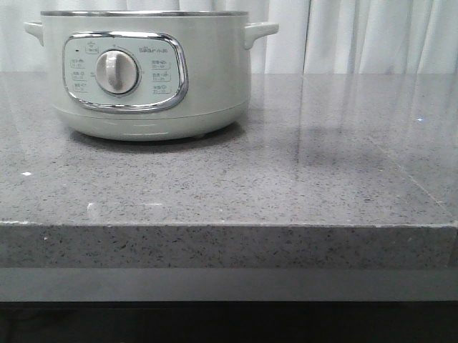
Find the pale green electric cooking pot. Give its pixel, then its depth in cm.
(134, 76), 32.5 cm
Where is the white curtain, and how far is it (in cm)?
(310, 36), 80.2 cm
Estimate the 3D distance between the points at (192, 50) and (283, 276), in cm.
22.6
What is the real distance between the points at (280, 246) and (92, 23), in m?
0.260
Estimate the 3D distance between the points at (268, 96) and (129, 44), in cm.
56.8
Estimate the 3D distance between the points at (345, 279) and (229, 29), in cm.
26.6
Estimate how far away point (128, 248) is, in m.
0.258
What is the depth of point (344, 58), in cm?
83.1
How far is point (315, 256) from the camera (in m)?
0.260
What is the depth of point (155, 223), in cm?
25.1
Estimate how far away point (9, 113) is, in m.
0.886
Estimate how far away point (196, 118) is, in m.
0.366
